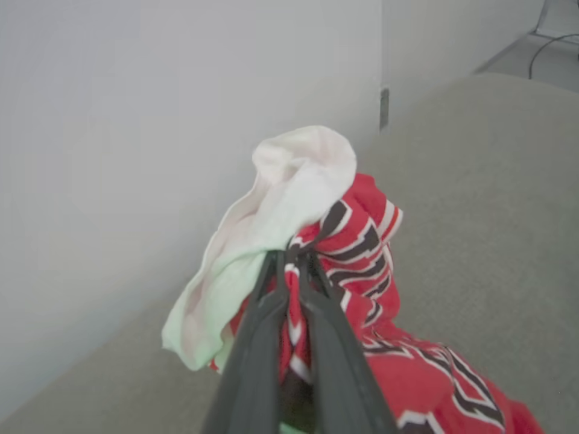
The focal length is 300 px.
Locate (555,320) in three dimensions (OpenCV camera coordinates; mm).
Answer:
(259, 101, 278)

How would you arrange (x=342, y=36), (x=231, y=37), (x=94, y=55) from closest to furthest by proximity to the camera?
1. (x=94, y=55)
2. (x=231, y=37)
3. (x=342, y=36)

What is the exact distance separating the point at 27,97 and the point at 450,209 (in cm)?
49.6

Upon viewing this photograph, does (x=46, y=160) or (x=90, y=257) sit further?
(x=90, y=257)

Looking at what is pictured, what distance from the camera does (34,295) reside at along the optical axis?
401mm

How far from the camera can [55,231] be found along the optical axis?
1.233 ft

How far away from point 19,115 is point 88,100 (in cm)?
6.6

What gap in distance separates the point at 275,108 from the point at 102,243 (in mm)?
331

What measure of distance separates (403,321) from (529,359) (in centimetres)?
11.3

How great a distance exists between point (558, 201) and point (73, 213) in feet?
2.033

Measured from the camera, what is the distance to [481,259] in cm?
32.7

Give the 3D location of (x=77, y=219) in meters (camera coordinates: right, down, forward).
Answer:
(-0.277, 0.004, 0.385)

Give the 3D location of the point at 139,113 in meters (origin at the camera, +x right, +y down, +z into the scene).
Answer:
(-0.185, -0.128, 0.360)

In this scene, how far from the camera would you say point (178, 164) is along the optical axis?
1.406ft

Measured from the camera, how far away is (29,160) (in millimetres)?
318

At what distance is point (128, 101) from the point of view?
0.346 meters

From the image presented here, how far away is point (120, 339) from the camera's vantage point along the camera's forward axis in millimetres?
350

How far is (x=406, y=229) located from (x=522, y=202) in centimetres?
15.7

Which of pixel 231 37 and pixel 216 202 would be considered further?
pixel 216 202

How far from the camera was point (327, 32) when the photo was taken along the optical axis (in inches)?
18.18

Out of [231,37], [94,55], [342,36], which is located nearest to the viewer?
[94,55]

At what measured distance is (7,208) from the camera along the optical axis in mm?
329
